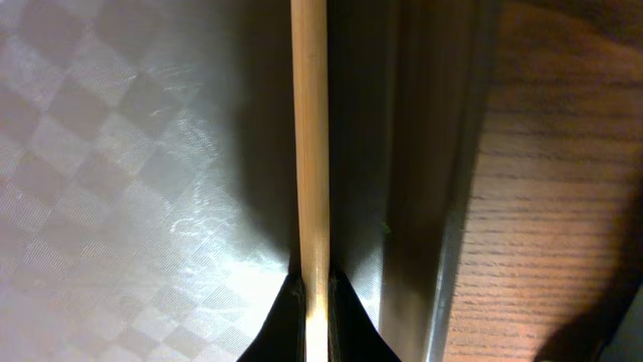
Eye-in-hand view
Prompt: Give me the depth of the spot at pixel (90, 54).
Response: roughly 2.9 in

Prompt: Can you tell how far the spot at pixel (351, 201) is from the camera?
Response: roughly 3.4 in

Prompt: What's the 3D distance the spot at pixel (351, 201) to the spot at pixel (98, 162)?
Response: roughly 2.6 in

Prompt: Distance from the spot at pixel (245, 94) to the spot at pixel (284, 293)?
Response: roughly 1.8 in

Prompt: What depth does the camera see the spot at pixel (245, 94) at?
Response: roughly 3.0 in

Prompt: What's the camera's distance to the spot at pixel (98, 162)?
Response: roughly 3.3 in

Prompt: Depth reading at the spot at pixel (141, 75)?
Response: roughly 3.0 in

